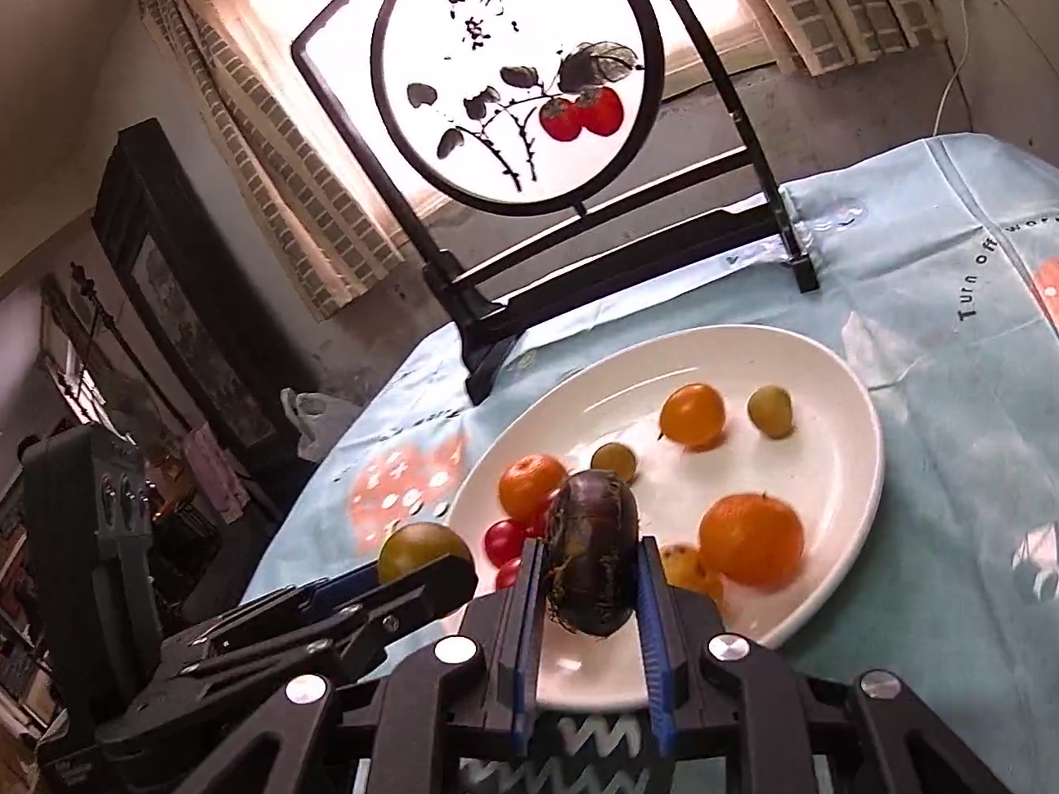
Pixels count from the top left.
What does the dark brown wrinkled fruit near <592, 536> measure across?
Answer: 2.1cm
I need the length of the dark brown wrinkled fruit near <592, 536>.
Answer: 4.1cm
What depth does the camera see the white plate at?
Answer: 22.9cm
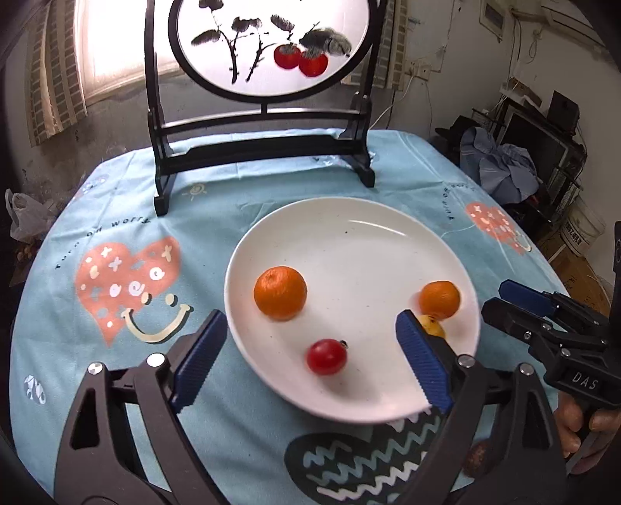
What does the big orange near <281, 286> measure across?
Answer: 4.5cm
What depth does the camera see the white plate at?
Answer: 27.3cm
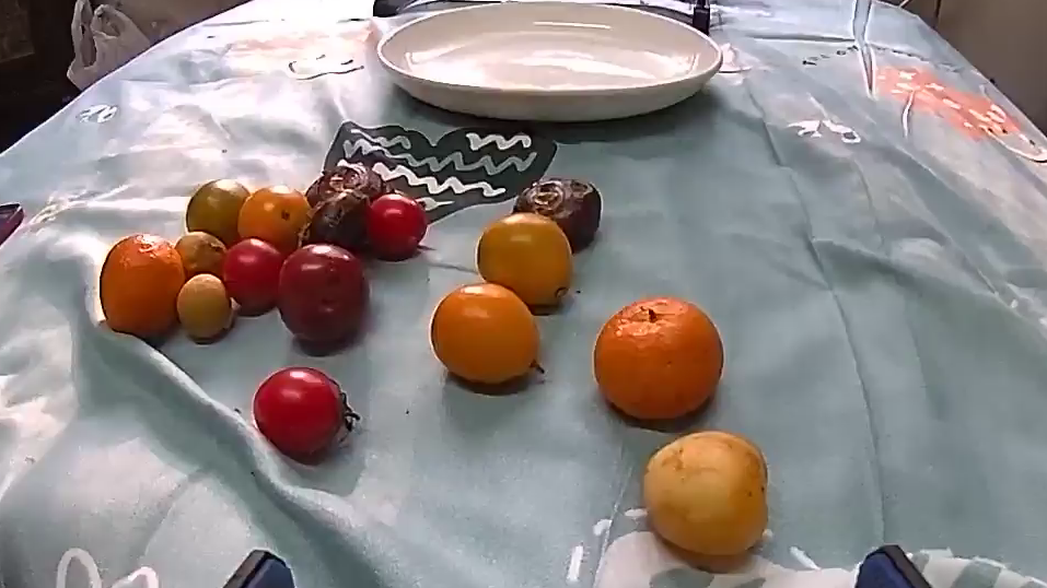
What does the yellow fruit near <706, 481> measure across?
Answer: 3.5cm
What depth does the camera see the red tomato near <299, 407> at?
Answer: 20.6cm
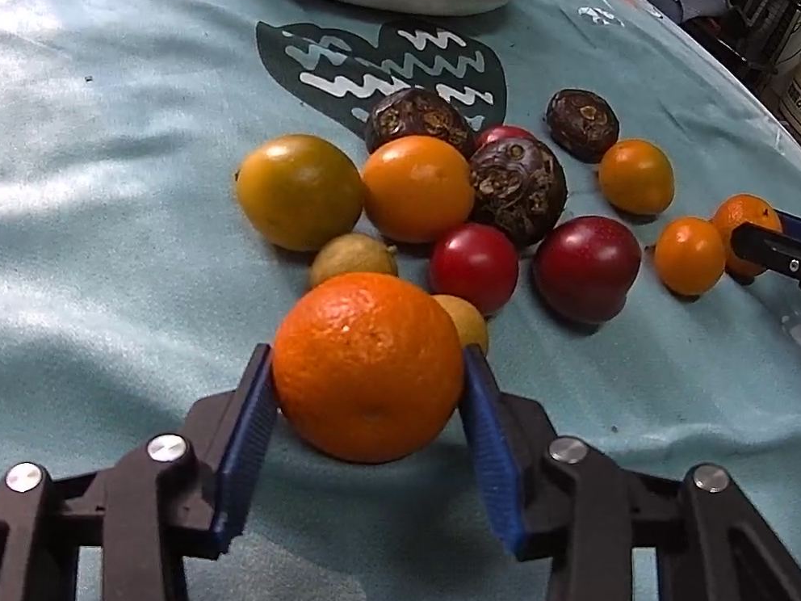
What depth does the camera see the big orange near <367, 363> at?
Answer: 9.9cm
